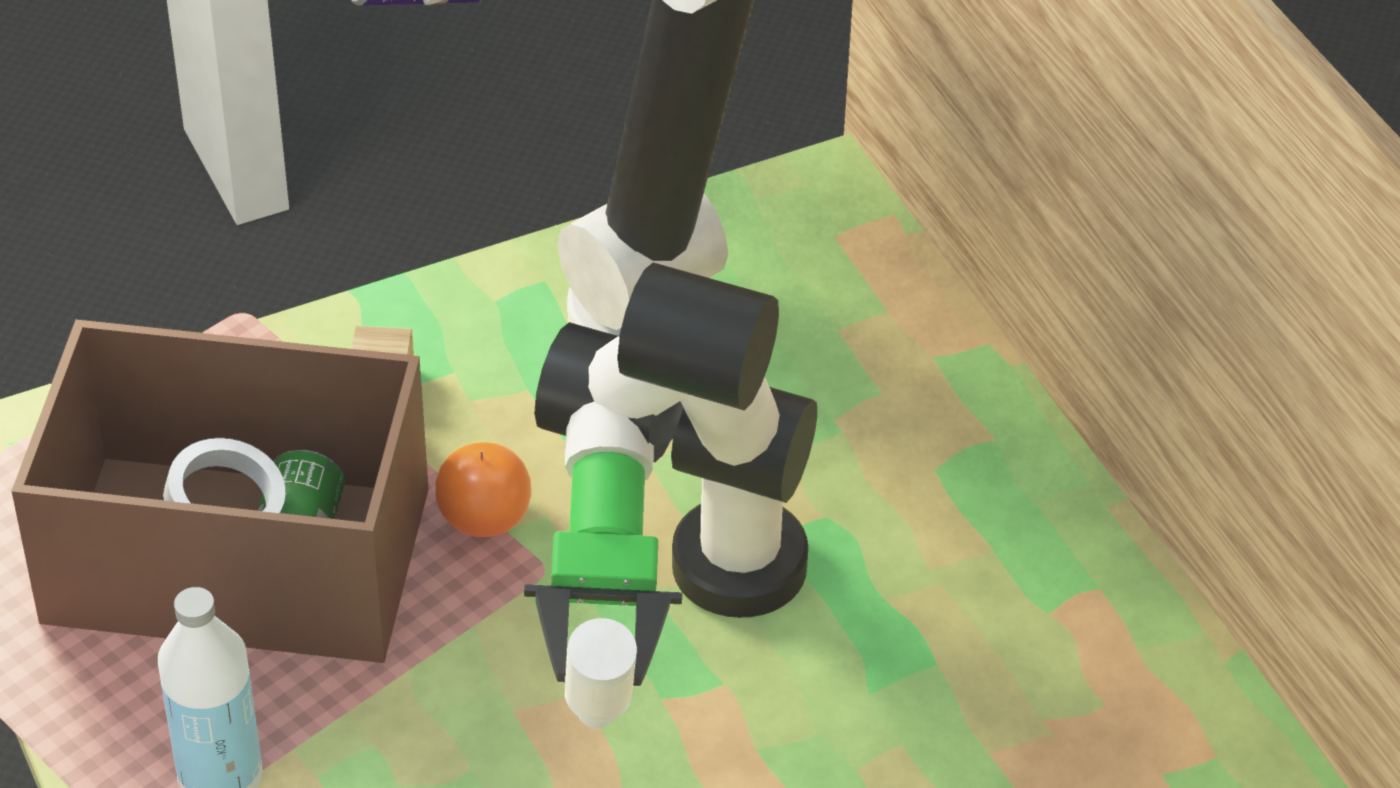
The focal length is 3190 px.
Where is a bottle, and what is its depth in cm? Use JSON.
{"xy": [208, 698], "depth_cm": 249.1}
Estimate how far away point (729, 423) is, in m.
2.51
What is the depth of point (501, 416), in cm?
290.1
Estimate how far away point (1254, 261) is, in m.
2.50
